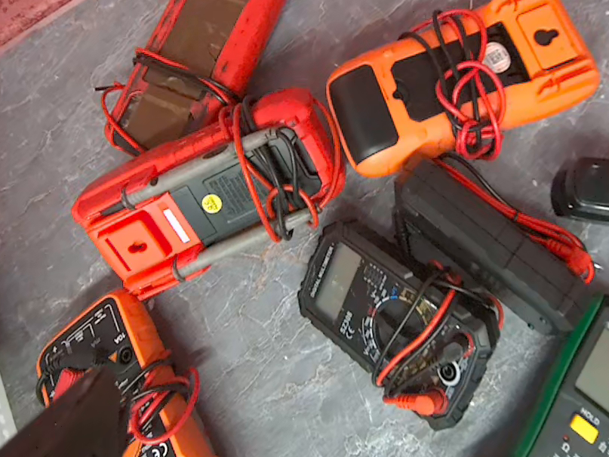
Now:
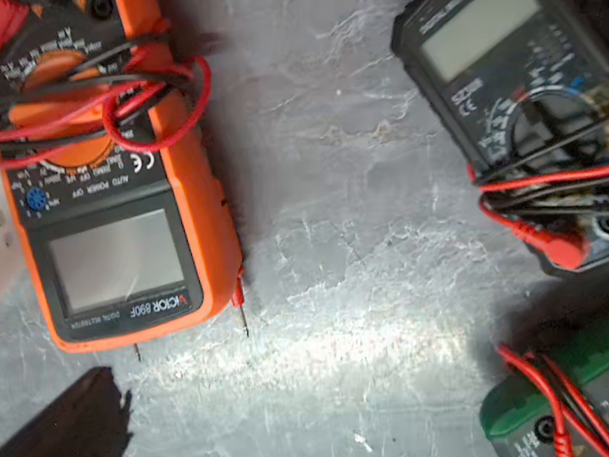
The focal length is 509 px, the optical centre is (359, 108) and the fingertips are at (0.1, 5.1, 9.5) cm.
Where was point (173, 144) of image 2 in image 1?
[178, 431]
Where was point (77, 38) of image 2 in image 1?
[113, 381]
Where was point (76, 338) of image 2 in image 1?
out of view
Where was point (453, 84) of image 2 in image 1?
[338, 321]
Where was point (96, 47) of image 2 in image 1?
[125, 382]
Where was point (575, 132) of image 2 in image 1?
[405, 321]
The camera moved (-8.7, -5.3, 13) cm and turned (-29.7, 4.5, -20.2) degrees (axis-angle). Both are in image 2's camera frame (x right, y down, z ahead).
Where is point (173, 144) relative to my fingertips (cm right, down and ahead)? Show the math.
In image 1: (178, 431)
Lens distortion: small, but non-square pixels can throw off triangulation
Depth by eye ≈ 20.0 cm
Right of the camera = (x - centre x) · depth / focal length = (173 - 359) · 20.0 / 509 = -7.3 cm
Down from the camera = (y - centre y) · depth / focal length = (144 - 108) · 20.0 / 509 = 1.4 cm
Offset = (right, down, depth) - fingertips = (-7.3, 1.4, 20.0) - (0.1, 5.1, 9.5) = (-7.4, -3.7, 10.5) cm
Is that point where the fingertips would close? no
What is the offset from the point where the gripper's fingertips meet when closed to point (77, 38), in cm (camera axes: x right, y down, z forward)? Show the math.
In image 1: (113, 381)
Lens distortion: small, but non-square pixels can throw off triangulation
Depth by eye ≈ 20.2 cm
Right of the camera ≈ -11.2 cm
Down from the camera ≈ -2.6 cm
Offset = (right, down, depth) - fingertips = (-11.2, -2.6, 20.2) - (0.1, 5.1, 9.5) = (-11.3, -7.7, 10.7) cm
Is that point where the fingertips would close? no
